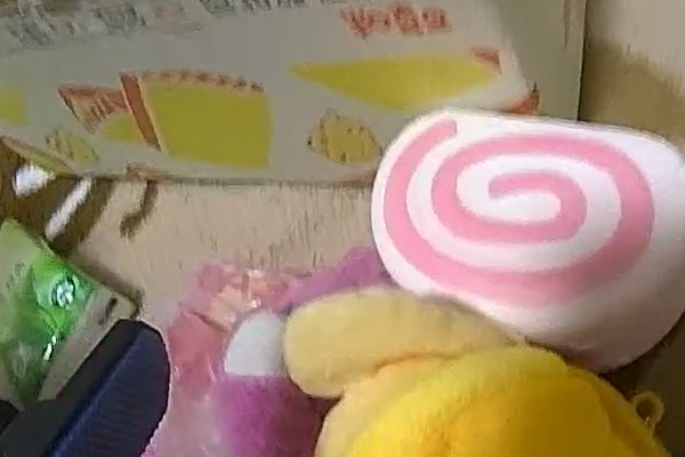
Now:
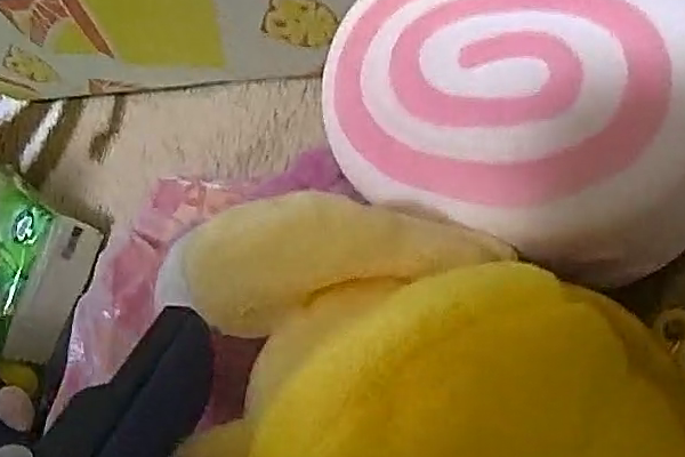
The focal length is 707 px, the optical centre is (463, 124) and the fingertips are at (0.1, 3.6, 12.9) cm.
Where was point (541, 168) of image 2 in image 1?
[549, 278]
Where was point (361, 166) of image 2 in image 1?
[404, 267]
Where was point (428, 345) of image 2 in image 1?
[473, 405]
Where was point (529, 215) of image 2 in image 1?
[537, 313]
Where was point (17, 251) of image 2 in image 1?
[56, 314]
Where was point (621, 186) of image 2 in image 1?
[610, 296]
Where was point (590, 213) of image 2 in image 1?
[585, 315]
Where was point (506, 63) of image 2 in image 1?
[526, 195]
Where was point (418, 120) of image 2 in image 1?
[453, 234]
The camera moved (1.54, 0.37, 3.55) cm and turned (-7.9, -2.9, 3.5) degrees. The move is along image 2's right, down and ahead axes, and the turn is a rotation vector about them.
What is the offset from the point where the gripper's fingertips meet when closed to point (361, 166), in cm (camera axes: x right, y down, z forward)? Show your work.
In image 1: (404, 267)
Lens distortion: small
Corrected for the turn = (404, 267) rotated by (7.9, 2.9, -3.5) degrees = (446, 170)
Parallax in x = 446 − 361 = 85 px
Pixels from centre = 446 − 463 = -17 px
Depth = (focal length × move right − pixels from centre × move ahead) / parallax = (707 × 1.54 − (-17) × 3.55) / 85 = (1088.78 − (-60.35)) / 85 = 1149.13 / 85 = 13.5 cm
Right of the camera = (x − centre x) × depth / focal length = (361 − 463) × 13.5 / 707 = -1.9 cm
Down from the camera = (y − centre y) × depth / focal length = (166 − 124) × 13.5 / 707 = 0.8 cm
From the fingertips = (right, down, depth) − fingertips = (-1.9, 0.8, 13.5) − (0.1, 3.6, 12.9) = (-2.0, -2.8, 0.6) cm
Between the fingers? no
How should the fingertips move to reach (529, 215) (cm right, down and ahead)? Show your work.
In image 1: (537, 313)
Lens distortion: too large to triangulate
Depth ≈ 11.3 cm
Right of the camera = (x − centre x) × depth / focal length = (529 − 463) × 11.3 / 707 = 1.1 cm
Down from the camera = (y − centre y) × depth / focal length = (215 − 124) × 11.3 / 707 = 1.5 cm
From the fingertips = (right, down, depth) − fingertips = (1.1, 1.5, 11.3) − (0.1, 3.6, 12.9) = (1.0, -2.1, -1.6) cm
Between the fingers? no
